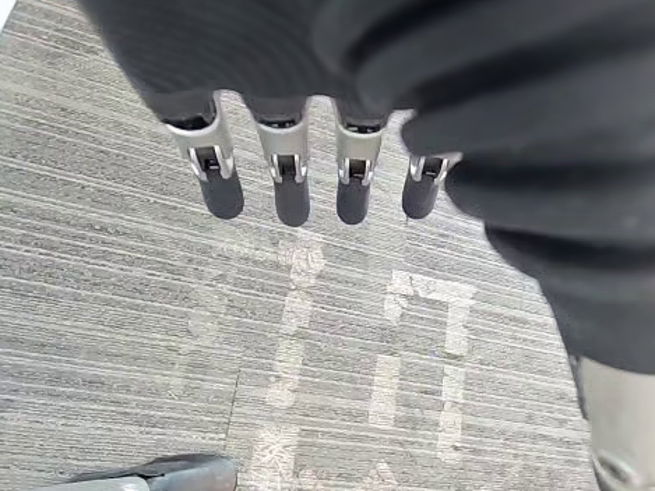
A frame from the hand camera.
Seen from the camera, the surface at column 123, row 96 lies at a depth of 600 millimetres.
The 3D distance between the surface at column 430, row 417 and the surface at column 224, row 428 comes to 272 millimetres.
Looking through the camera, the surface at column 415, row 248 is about 624 millimetres away.
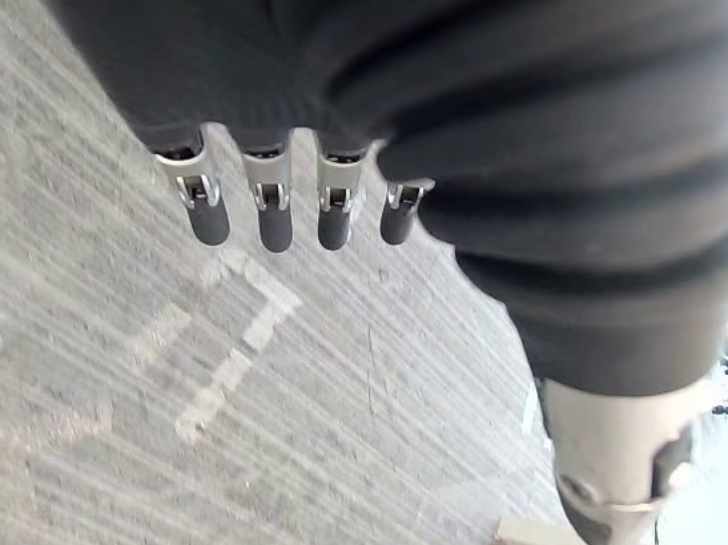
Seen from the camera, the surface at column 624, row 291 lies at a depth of 54 millimetres.
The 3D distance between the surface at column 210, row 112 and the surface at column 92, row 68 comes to 24 millimetres.
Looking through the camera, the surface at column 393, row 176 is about 67 millimetres away.
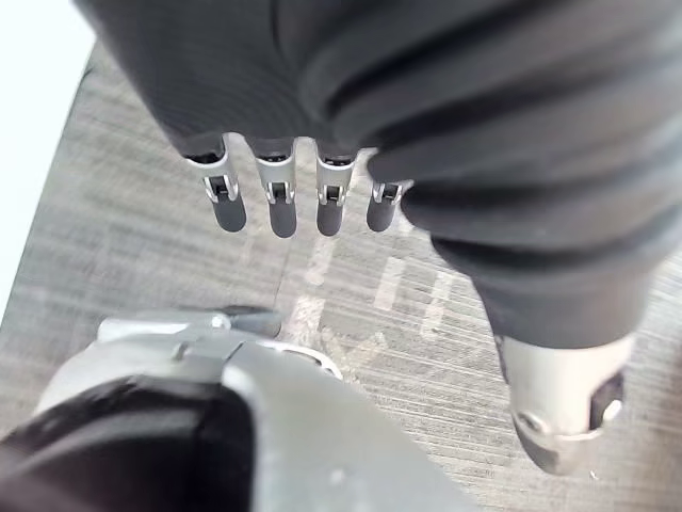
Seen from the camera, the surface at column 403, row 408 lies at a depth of 630 millimetres.
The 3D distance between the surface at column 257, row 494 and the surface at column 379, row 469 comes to 31 millimetres.
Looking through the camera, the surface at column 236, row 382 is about 102 millimetres away.
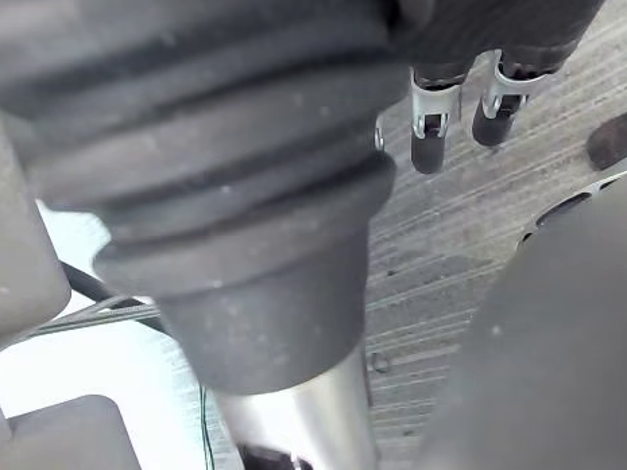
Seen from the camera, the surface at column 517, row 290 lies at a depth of 87 millimetres.
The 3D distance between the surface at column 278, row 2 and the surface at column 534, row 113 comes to 584 millimetres.
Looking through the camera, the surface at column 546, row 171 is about 530 millimetres away.
